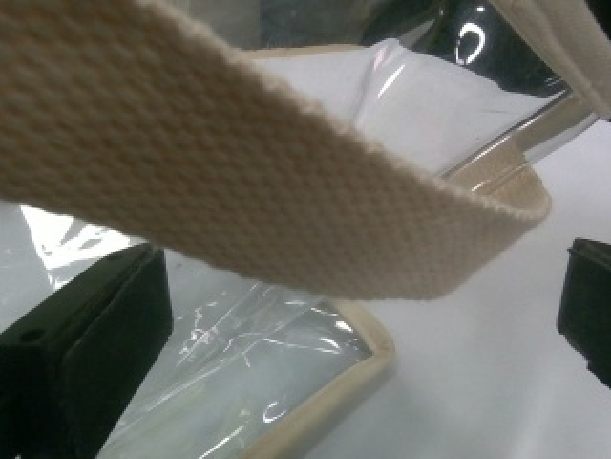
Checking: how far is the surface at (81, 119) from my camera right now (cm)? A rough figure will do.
4 cm from the camera.
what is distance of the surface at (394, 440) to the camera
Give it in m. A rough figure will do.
Close to 0.15 m.
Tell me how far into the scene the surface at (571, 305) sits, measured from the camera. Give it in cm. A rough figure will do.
8 cm.
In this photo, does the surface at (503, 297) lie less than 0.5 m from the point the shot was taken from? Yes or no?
yes
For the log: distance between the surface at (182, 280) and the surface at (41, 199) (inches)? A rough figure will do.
Around 6 in, point to point.
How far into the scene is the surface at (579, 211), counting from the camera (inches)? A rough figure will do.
Maybe 13 in.
